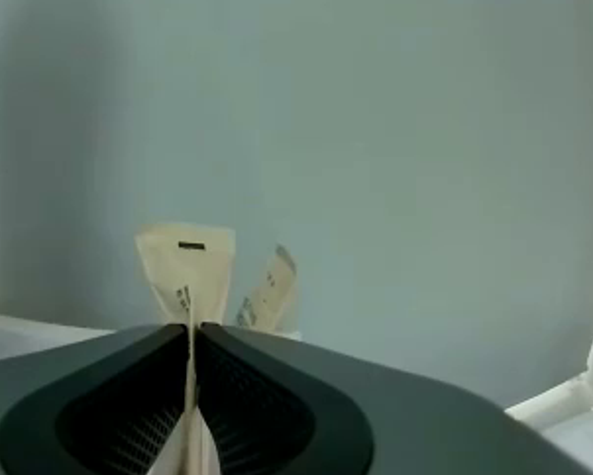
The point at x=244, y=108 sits 38 centimeters from the camera.
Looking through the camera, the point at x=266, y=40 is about 36 centimeters away.
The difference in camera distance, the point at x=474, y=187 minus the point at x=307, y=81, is 9 centimeters.
